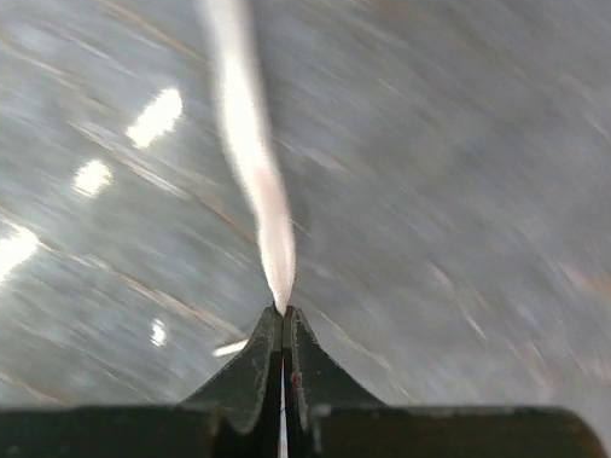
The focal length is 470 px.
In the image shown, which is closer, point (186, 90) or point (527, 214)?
point (186, 90)

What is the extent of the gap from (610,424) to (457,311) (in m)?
0.12

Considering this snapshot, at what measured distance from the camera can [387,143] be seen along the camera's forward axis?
0.13 m

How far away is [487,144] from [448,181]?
0.01 meters

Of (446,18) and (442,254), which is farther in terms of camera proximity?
(442,254)

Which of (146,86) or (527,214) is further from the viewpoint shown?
(527,214)

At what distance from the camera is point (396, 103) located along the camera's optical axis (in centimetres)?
12.9

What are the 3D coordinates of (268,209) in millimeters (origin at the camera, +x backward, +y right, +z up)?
(-141, -11, 6)

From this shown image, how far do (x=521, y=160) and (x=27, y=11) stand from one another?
0.14 metres

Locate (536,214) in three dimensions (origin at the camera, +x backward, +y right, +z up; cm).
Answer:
(-15.2, 7.4, 0.4)

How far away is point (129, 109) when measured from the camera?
0.399ft

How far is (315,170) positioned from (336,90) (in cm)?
2.3

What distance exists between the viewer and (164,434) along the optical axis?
32 millimetres

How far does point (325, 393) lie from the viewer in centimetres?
8.1

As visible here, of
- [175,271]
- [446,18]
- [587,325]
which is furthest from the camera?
[587,325]

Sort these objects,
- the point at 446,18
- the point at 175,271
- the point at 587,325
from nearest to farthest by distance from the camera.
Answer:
the point at 446,18 → the point at 175,271 → the point at 587,325

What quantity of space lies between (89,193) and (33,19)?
0.149 ft

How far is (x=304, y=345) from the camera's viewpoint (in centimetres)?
10.8

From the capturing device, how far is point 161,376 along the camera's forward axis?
0.17 m

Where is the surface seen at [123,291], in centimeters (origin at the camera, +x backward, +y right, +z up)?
(-15.2, -6.0, -2.1)

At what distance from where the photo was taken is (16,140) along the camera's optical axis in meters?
0.12

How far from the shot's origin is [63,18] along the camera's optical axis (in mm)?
109
